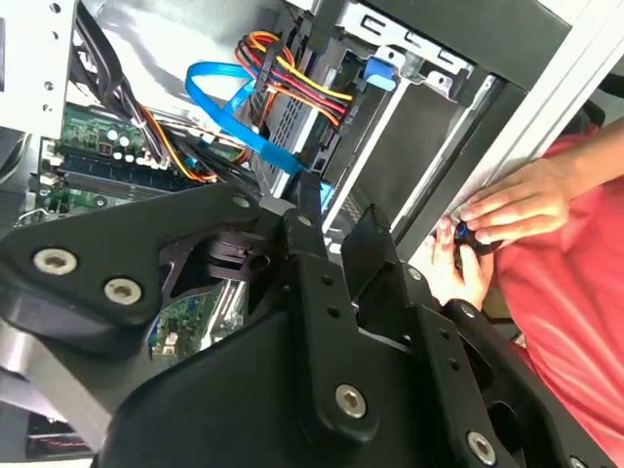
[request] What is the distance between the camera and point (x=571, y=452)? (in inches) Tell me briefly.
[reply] Along the camera's viewing axis, point (x=571, y=452) is 3.0 inches out.
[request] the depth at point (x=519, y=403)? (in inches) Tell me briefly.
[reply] Looking through the camera, point (x=519, y=403) is about 3.6 inches away.
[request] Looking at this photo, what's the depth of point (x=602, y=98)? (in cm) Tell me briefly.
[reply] Point (x=602, y=98) sits 89.0 centimetres from the camera.
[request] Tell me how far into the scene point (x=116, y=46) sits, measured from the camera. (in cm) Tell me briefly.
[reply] Along the camera's viewing axis, point (x=116, y=46) is 29.4 centimetres out.
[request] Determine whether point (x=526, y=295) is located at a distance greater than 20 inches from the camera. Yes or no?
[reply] yes
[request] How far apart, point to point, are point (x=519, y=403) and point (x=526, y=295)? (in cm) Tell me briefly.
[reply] As the crow flies, point (x=519, y=403) to point (x=526, y=295) is 74.4 centimetres.
